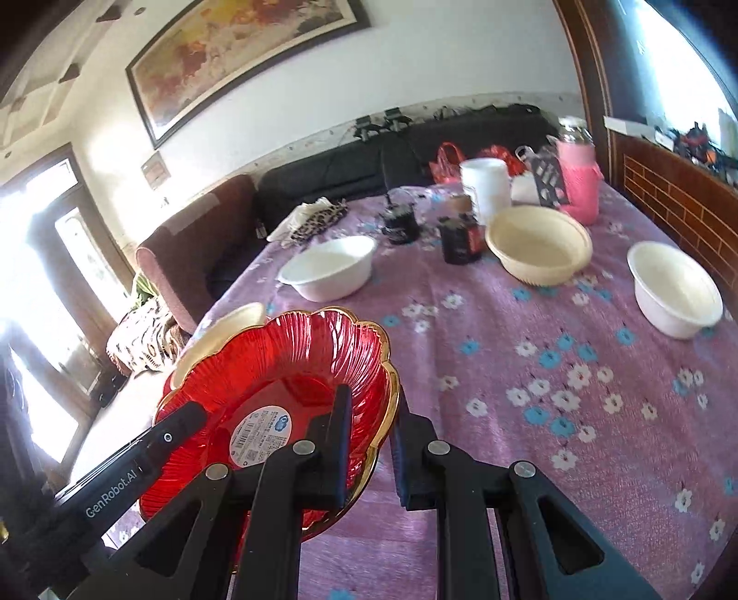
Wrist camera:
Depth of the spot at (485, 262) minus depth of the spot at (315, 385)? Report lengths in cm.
About 20.5 cm.

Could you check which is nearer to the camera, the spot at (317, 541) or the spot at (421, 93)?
Closer: the spot at (317, 541)

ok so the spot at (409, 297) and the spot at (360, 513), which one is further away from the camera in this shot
It would be the spot at (409, 297).

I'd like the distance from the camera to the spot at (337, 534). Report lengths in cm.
17.3 cm.

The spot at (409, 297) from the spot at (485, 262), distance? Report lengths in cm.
About 12.0 cm, straight-line.

